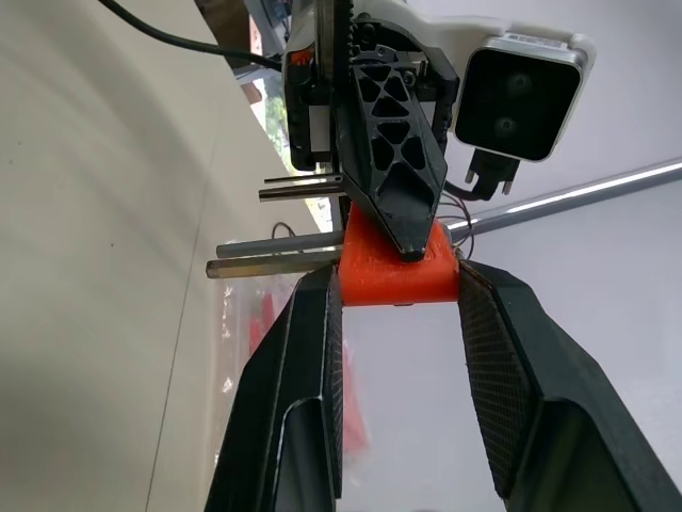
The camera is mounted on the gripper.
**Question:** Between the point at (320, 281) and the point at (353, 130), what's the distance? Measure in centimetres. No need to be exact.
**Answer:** I'd say 5 centimetres.

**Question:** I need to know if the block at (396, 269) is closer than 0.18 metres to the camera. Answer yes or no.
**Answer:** Yes.

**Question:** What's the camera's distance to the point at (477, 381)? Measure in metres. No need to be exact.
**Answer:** Maybe 0.08 metres.

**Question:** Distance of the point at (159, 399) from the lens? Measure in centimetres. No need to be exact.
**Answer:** That's 31 centimetres.

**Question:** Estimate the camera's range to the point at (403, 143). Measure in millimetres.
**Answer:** 106 millimetres, roughly.

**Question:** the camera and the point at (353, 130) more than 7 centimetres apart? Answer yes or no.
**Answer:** Yes.

